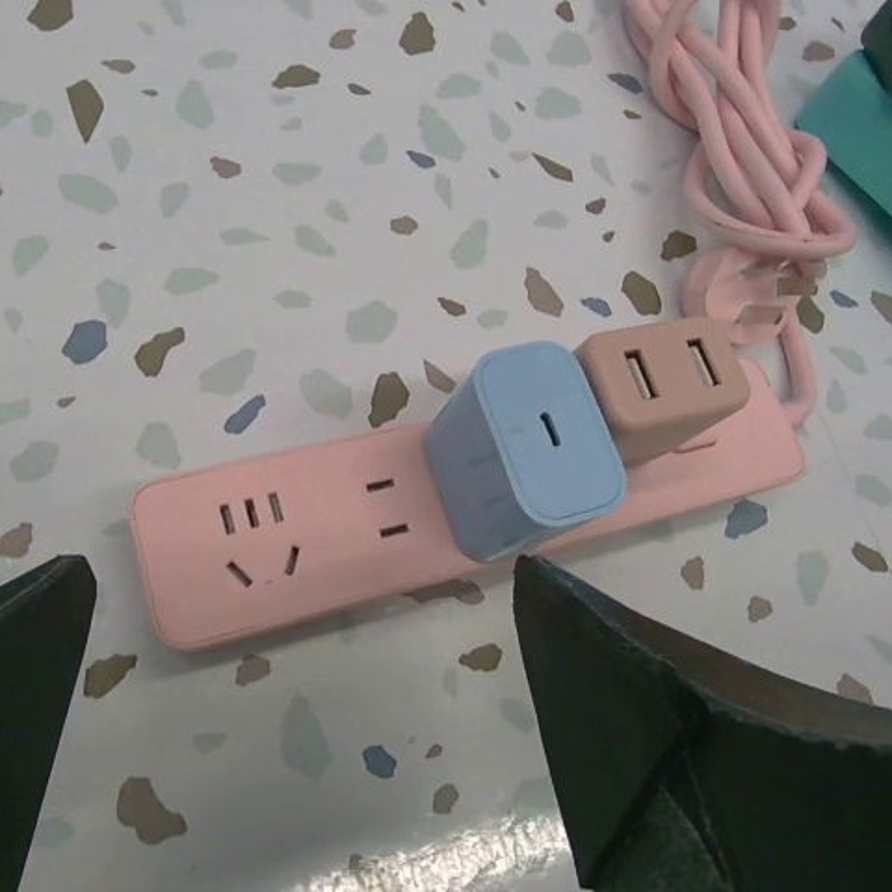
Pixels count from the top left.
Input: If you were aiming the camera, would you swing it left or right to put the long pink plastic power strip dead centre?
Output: left
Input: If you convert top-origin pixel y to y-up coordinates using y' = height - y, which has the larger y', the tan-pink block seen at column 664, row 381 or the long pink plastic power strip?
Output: the tan-pink block
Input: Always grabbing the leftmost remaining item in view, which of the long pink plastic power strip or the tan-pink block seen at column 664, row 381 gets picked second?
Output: the tan-pink block
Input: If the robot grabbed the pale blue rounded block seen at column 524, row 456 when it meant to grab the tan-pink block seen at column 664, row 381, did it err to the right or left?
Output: left
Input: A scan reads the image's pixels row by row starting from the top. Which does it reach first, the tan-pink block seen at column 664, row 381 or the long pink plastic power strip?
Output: the tan-pink block
